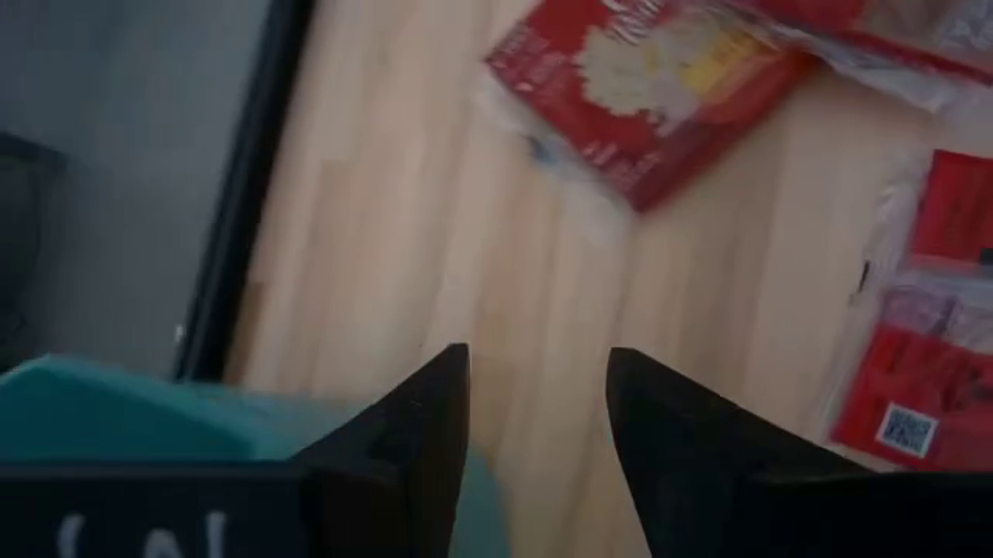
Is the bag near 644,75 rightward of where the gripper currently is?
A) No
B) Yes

B

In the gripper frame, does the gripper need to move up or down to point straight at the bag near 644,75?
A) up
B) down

A

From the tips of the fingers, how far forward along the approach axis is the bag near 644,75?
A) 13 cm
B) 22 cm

A

